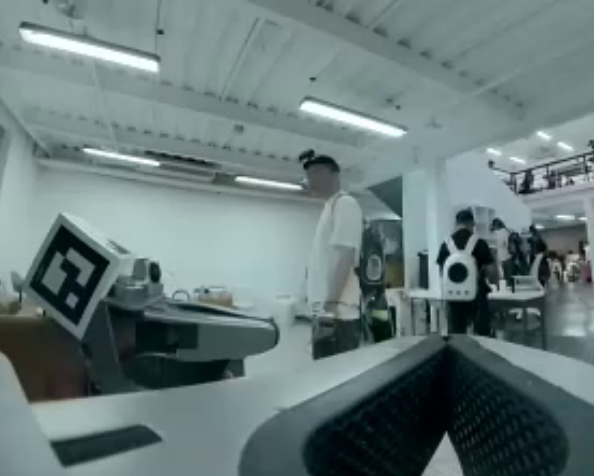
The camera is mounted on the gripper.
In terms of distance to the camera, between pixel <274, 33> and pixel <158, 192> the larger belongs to pixel <158, 192>.
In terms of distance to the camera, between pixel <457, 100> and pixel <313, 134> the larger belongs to pixel <313, 134>.
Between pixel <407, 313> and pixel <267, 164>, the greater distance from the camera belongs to pixel <267, 164>.
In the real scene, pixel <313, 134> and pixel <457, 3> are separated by 2.68 meters, point to point.
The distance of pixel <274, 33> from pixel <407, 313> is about 3.50 meters.
